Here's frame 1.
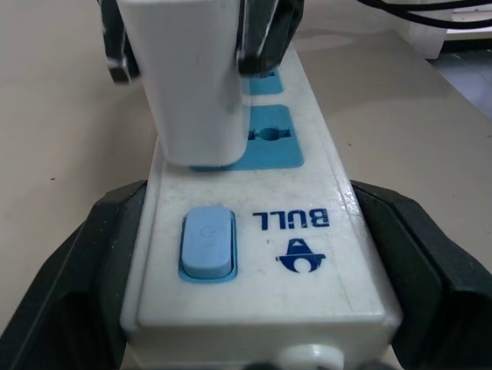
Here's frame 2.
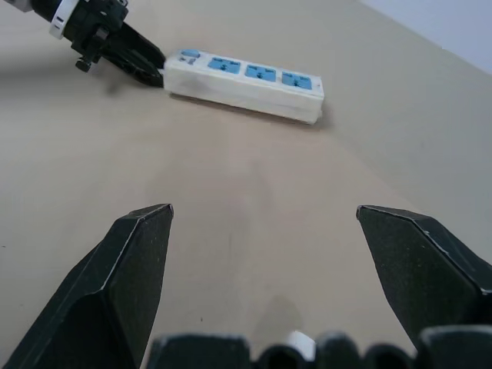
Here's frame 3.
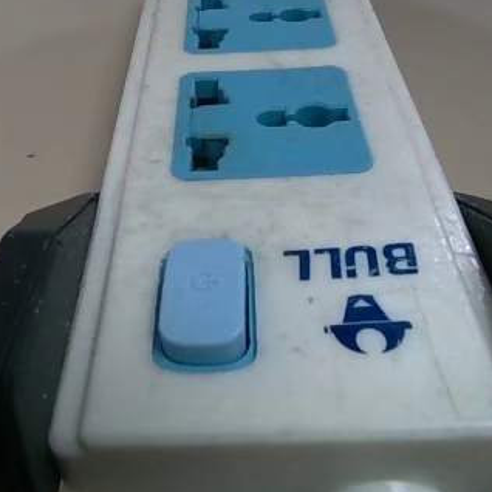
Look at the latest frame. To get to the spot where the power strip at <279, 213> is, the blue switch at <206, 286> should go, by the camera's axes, 1.0 centimetres right, 0.8 centimetres up and 1.4 centimetres forward.
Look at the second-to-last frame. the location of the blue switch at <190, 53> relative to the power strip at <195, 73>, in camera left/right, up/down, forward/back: 0.9 centimetres left, 3.0 centimetres up and 1.7 centimetres forward
